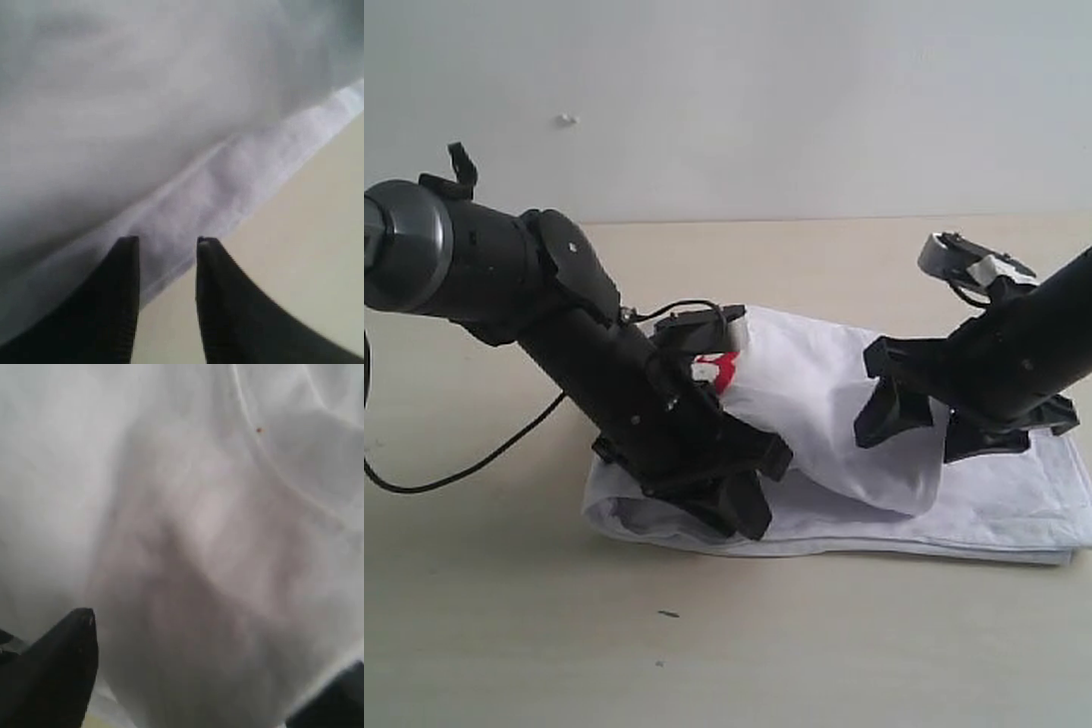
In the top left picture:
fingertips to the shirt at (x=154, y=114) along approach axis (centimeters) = 3.3
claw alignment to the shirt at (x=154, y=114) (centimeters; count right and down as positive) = -0.6, -4.1
